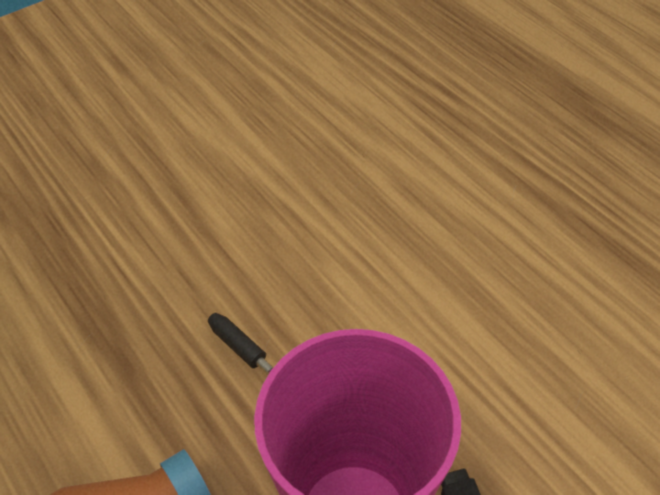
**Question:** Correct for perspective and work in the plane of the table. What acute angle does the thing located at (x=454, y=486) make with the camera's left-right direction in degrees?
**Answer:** 74

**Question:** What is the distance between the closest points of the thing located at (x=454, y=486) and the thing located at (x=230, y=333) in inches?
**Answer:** 4.3

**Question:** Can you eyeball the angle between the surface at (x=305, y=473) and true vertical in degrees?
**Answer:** 6

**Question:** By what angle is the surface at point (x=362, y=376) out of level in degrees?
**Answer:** 84

